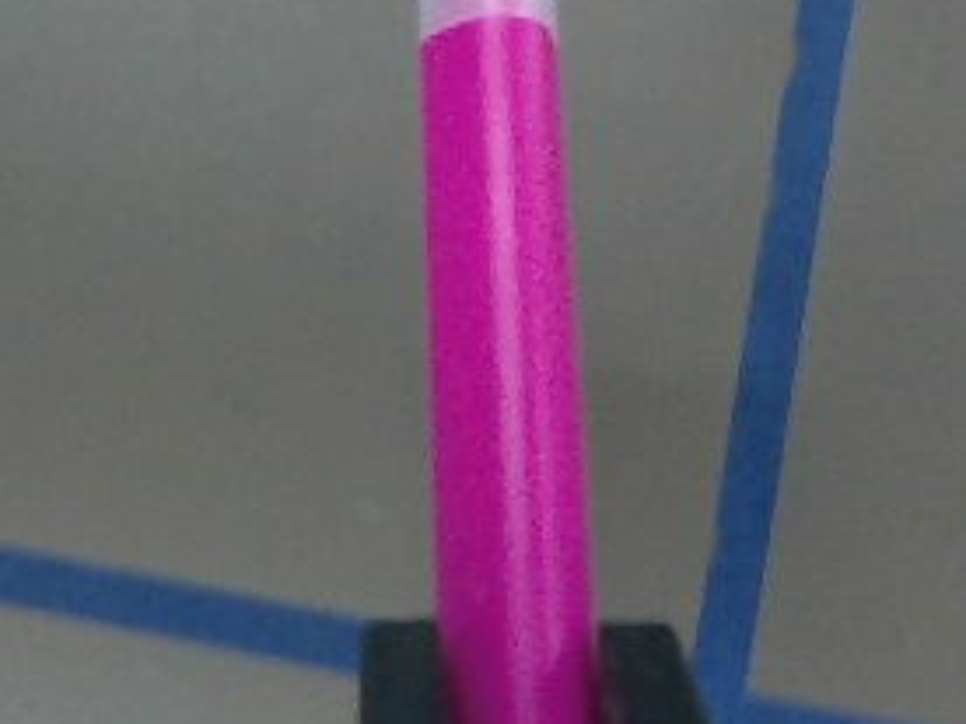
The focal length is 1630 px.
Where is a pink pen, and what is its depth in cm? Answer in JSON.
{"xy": [505, 327], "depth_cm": 15.8}
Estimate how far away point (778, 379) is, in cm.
29.0
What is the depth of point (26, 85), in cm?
30.2
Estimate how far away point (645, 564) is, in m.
0.29
